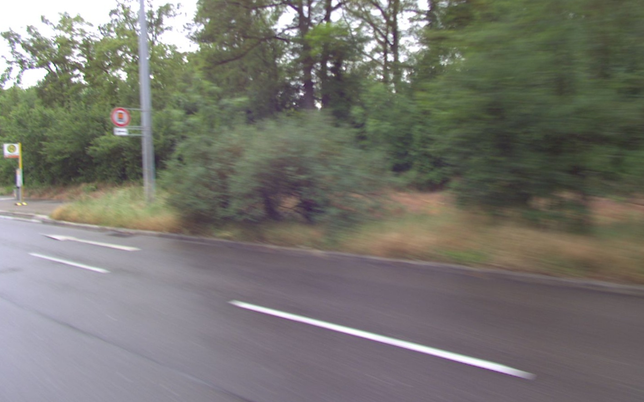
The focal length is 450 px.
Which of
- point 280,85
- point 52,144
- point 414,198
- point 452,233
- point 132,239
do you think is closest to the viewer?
point 452,233

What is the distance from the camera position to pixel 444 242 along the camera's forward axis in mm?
7550

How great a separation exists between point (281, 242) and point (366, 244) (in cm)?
191

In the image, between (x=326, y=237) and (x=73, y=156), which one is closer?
(x=326, y=237)

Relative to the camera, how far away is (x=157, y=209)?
13308mm

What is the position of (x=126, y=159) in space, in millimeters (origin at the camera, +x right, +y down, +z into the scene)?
(-11526, -2363, 25565)

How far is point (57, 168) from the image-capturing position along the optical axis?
28596 mm

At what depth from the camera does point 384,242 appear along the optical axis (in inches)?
308

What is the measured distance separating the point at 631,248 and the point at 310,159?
220 inches

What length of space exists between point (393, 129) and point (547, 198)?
29.3 ft

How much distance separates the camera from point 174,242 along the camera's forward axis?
10.5 m

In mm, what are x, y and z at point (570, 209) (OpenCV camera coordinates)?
(3545, 101, 6972)

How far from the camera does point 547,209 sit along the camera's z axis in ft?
23.5

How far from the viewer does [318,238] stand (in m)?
8.75

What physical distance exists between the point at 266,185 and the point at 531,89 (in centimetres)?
523

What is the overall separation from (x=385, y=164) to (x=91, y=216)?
930 cm

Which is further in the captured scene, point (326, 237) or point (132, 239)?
point (132, 239)

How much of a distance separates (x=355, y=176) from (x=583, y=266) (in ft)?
13.5

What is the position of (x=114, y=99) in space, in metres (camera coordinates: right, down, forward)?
(-14.95, -7.12, 30.97)

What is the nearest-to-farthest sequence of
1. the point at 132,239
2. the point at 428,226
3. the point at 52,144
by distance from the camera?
the point at 428,226
the point at 132,239
the point at 52,144

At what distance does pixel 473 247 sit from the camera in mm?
7287

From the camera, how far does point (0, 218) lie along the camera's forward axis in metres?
18.0
